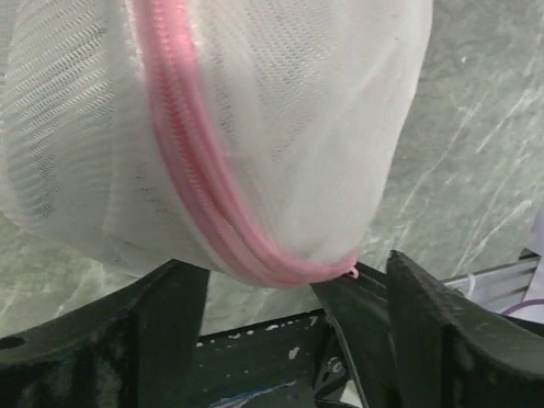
> How far back from the lens is the surface at (108,103)?
A: 3.7 inches
B: 6.6 inches
A: 3.7 inches
> Which object lies further away from the lens, the surface at (414,299) or the surface at (508,364)?
A: the surface at (414,299)
B: the surface at (508,364)
A: the surface at (414,299)
> How far away does the surface at (445,13) sit from the point where this was shot?
A: 12.7 inches
B: 6.3 inches
A: 12.7 inches
> What distance is the surface at (55,89) from the camera at?
A: 3.9 inches
B: 2.0 inches
A: 3.9 inches
> Give the depth of the surface at (133,45) relative to the camera.
A: 5.3 inches
B: 3.4 inches
C: 8.3 inches
D: 12.9 inches
B: 3.4 inches
> How much distance separates the camera from the surface at (13,246)?
A: 5.4 inches
B: 8.9 inches
B: 8.9 inches
> Please compute the straight-line distance between the surface at (13,246) and the surface at (508,364).
A: 41.7 inches
B: 19.2 inches
C: 8.8 inches
D: 90.5 inches
C: 8.8 inches
